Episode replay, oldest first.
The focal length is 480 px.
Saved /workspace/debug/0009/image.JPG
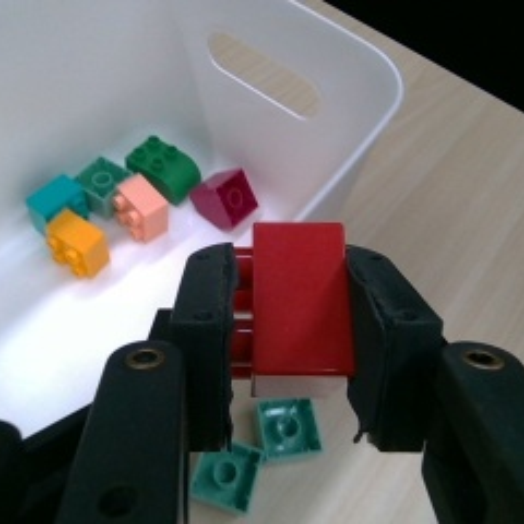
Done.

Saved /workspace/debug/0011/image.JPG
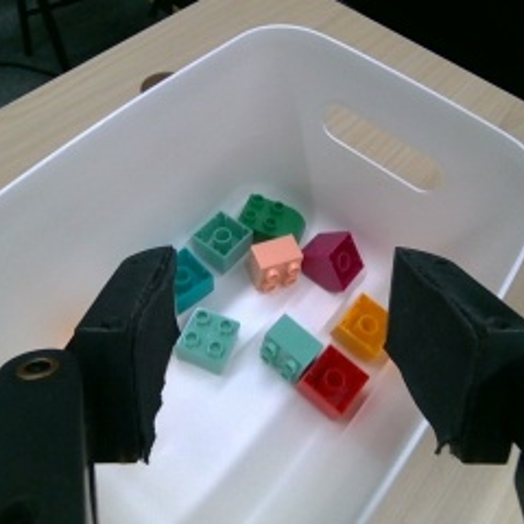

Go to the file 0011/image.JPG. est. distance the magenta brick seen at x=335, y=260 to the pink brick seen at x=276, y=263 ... 43 millimeters
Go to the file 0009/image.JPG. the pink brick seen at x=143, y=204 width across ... 41 millimeters
